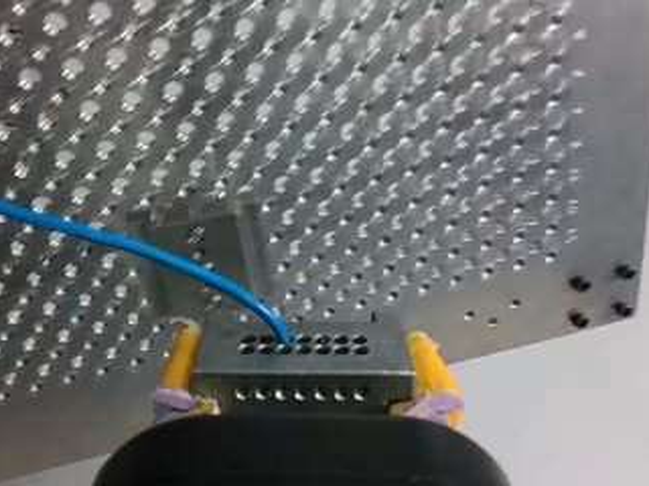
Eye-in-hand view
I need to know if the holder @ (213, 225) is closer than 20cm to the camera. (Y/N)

N

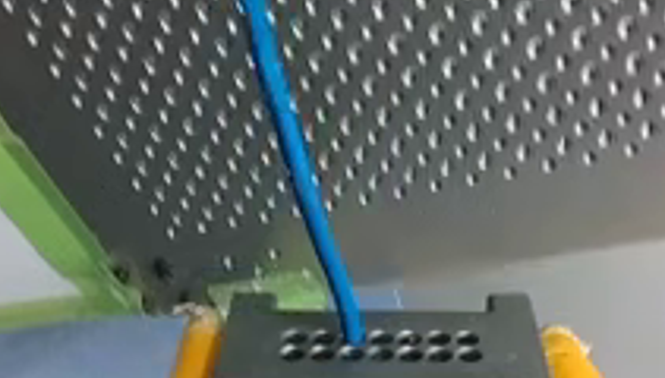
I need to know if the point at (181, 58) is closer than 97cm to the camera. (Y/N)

Y

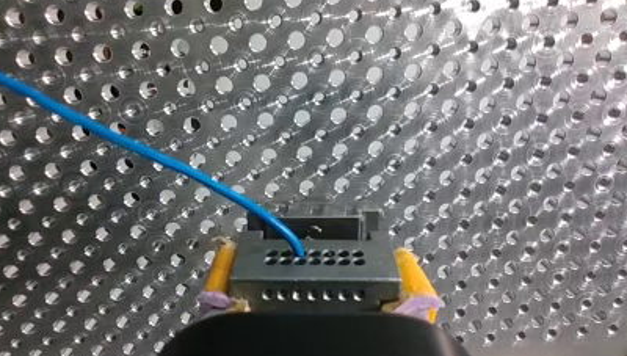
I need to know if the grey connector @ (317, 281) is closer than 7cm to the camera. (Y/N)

N

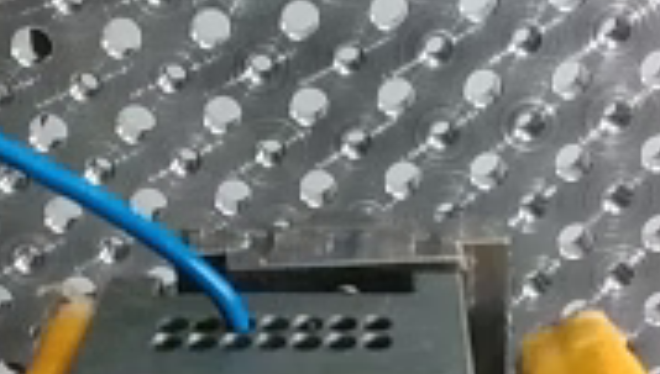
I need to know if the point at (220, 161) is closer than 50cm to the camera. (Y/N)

Y

